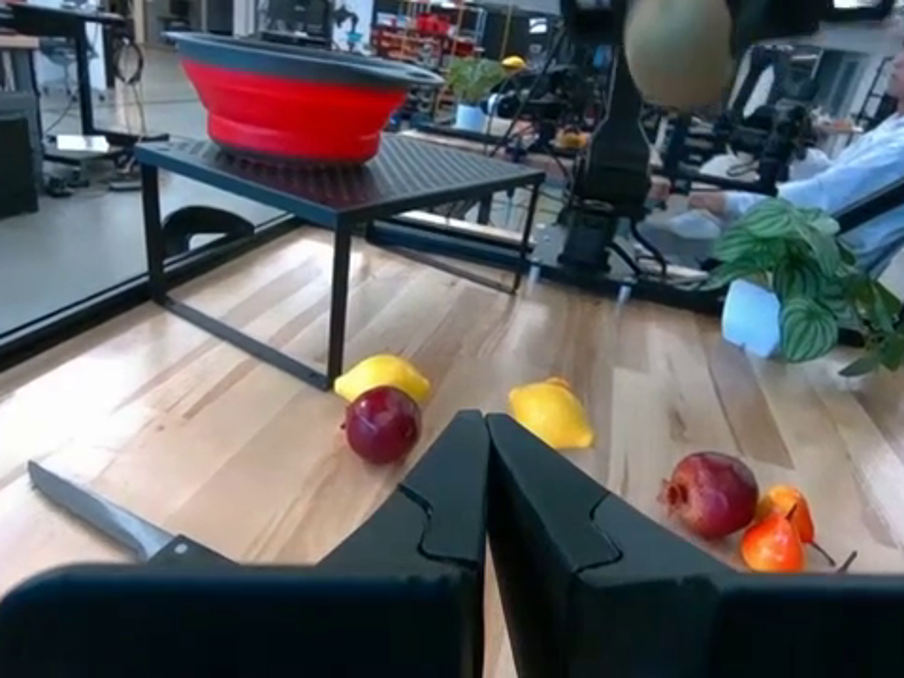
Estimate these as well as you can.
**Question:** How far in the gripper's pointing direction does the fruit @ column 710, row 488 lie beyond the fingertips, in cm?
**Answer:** Close to 20.6 cm.

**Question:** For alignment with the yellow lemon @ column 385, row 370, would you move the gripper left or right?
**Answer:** That's left.

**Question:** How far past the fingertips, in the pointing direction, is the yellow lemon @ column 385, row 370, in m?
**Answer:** 0.297 m ahead.

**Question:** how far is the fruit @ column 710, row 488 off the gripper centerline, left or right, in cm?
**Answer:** Estimate: 15.5 cm right.

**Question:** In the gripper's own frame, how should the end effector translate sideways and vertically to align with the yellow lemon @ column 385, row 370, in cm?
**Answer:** Go 3.8 cm left and 10.6 cm down.

